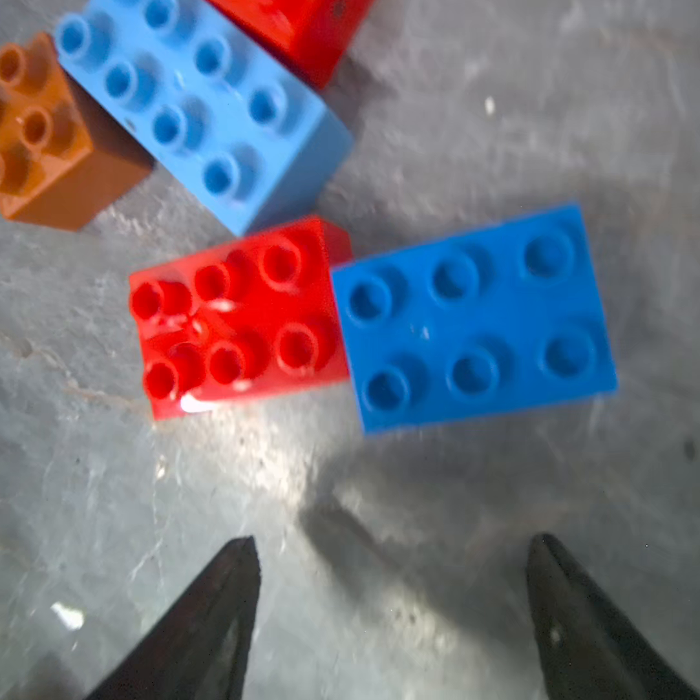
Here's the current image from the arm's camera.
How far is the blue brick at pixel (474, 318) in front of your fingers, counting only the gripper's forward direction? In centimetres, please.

1.0 centimetres.

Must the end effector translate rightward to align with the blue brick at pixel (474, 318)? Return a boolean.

True

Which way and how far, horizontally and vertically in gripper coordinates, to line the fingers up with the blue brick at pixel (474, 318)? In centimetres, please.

Right: 1.5 centimetres; up: 5.0 centimetres.

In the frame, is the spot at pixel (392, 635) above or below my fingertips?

Below.

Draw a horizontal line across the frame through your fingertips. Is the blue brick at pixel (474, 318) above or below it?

Above.

